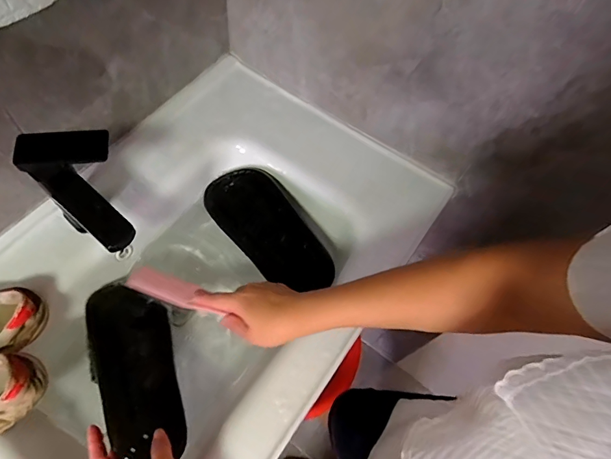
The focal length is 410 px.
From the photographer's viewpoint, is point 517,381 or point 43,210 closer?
point 517,381

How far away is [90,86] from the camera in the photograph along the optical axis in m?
0.56

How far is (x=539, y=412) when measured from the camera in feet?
0.78

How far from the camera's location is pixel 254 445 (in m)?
0.47

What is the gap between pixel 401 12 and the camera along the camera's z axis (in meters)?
0.53

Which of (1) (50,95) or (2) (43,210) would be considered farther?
(2) (43,210)

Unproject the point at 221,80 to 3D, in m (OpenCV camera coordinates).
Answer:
(-0.153, -0.268, 0.731)

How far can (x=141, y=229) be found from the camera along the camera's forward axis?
0.61 metres

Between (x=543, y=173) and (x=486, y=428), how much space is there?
16.77 inches

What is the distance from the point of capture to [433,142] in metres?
0.64

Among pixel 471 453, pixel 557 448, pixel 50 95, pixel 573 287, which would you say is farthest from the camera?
pixel 50 95

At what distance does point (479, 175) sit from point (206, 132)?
43.8 centimetres

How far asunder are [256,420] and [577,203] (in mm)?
514

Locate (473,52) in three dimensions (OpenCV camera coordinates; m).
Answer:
(0.199, -0.211, 0.514)

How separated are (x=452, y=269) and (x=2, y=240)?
1.905ft

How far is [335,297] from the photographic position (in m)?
0.45

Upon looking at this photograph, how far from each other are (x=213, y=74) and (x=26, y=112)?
33.3 cm

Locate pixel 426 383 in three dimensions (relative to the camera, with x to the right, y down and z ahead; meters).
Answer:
(0.374, 0.480, 1.323)

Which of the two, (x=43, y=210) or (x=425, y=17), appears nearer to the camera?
(x=425, y=17)

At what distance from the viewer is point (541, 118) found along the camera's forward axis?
0.53 meters

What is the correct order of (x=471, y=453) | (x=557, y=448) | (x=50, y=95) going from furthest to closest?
(x=50, y=95) > (x=471, y=453) > (x=557, y=448)

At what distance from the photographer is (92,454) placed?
1.365ft

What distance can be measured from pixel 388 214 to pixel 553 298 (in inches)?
12.32
